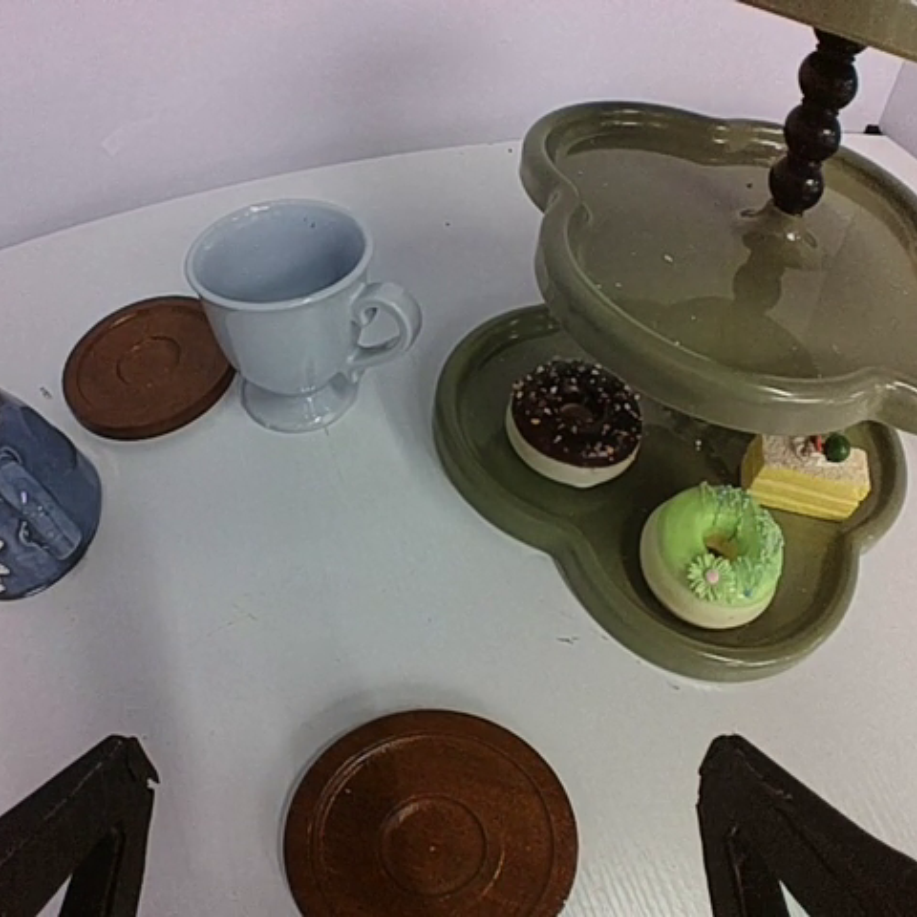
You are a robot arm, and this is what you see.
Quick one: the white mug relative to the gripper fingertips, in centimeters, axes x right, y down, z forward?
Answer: (-7.6, -14.2, 22.4)
